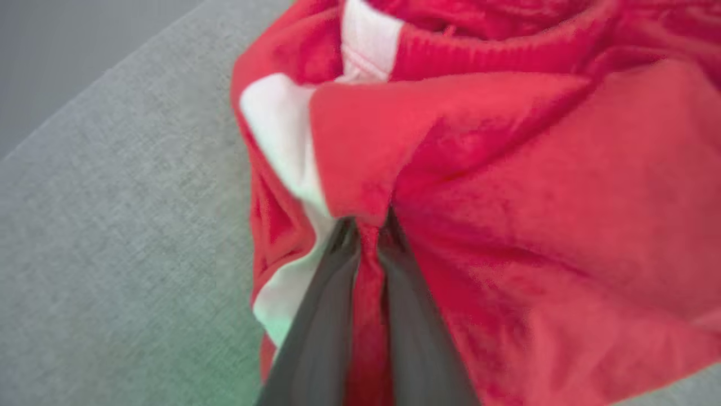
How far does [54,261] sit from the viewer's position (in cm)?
10.3

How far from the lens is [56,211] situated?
107 millimetres

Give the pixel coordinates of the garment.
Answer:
(506, 198)

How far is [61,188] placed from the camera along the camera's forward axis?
0.355ft
